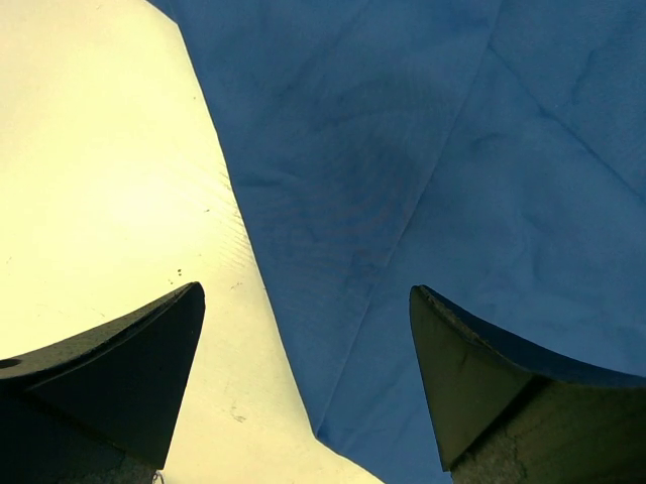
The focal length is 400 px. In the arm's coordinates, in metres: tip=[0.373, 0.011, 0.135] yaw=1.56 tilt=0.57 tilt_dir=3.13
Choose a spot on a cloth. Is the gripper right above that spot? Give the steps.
Cloth: pixel (447, 145)
Going straight down, the gripper lands at: (316, 217)
Offset right in the image ≈ 0.082 m
Offset up in the image ≈ 0.046 m
Image right, in the arm's axes = (cos(yaw), sin(yaw)) = (cos(1.56), sin(1.56)) = (0.011, 1.000)
Image up, in the arm's axes = (-sin(yaw), cos(yaw)) = (-1.000, 0.011)
Move = offset right × image right + offset up × image up = 0.082 × (0.011, 1.000) + 0.046 × (-1.000, 0.011) = (-0.045, 0.083) m
New position = tip + move = (0.373, 0.011) + (-0.045, 0.083) = (0.328, 0.094) m
Distance to move = √((-0.045)² + 0.083²) = 0.094 m
Lined up (within 0.02 m)? 0.094 ≥ 0.02, so no
